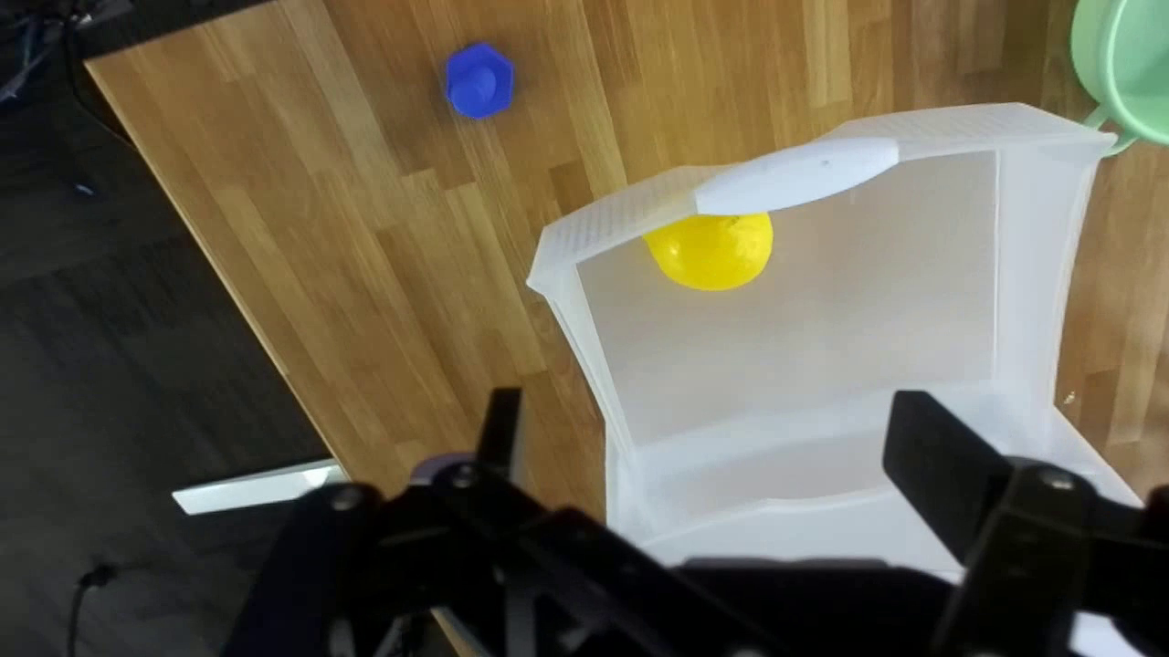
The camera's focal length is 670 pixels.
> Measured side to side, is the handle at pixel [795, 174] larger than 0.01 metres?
Yes
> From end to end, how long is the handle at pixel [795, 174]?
Around 0.086 metres
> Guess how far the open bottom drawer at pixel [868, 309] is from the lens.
Around 0.397 metres
